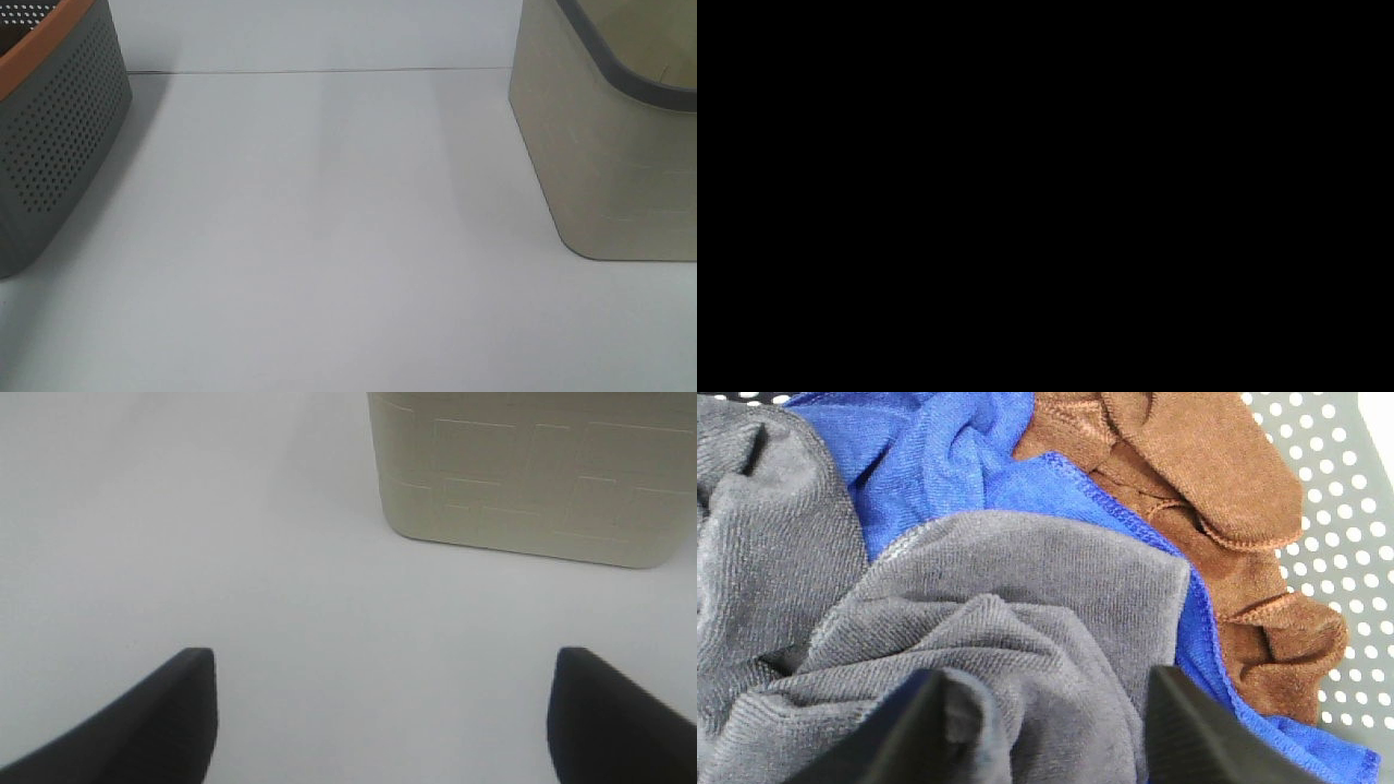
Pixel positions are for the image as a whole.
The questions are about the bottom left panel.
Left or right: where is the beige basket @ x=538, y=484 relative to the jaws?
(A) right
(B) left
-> A
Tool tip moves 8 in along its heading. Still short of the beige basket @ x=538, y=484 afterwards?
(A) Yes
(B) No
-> A
